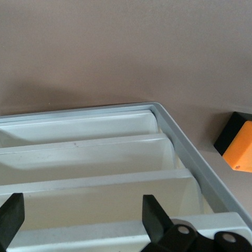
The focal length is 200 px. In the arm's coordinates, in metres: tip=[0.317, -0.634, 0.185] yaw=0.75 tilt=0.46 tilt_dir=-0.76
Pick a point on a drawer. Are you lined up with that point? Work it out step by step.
Drawer: pixel (74, 203)
Going straight down, the gripper lands at: (85, 104)
Offset right in the picture ≈ -0.011 m
Offset up in the picture ≈ -0.036 m
Picture right, in the arm's axes = (cos(yaw), sin(yaw)) = (cos(0.75), sin(0.75)) = (0.732, 0.682)
Picture up, in the arm's axes = (-sin(yaw), cos(yaw)) = (-0.682, 0.732)
Move = offset right × picture right + offset up × picture up = -0.011 × (0.732, 0.682) + (-0.036) × (-0.682, 0.732) = (0.017, -0.034) m
Goal = tip + move = (0.317, -0.634) + (0.017, -0.034) = (0.334, -0.668) m
Distance to move = √(0.017² + (-0.034)²) = 0.038 m
Lined up (within 0.02 m)? 0.038 ≥ 0.02, so no
